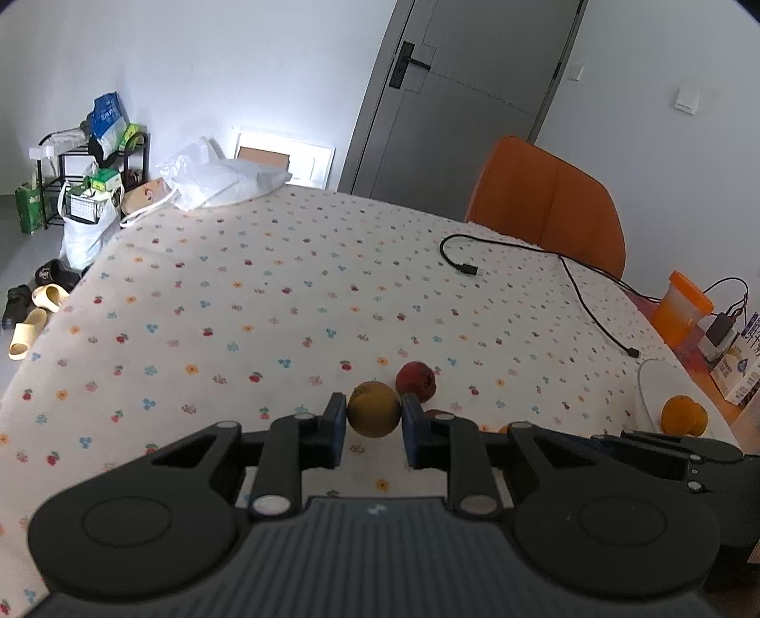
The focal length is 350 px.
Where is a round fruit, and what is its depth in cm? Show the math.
Location: (373, 404)
Edge pixels: (374, 381), (374, 437)
Span in pixels = 437 - 381 = 56 px
Physical span: about 2.4 cm
Depth = focal length * physical span / span in pixels = 350 * 2.4 / 56 = 15.0 cm
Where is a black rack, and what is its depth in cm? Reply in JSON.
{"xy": [138, 144], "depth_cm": 121.8}
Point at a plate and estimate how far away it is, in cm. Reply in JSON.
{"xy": [660, 381], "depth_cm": 27.4}
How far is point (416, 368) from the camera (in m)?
0.202
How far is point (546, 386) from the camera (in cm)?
25.8
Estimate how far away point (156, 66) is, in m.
1.077
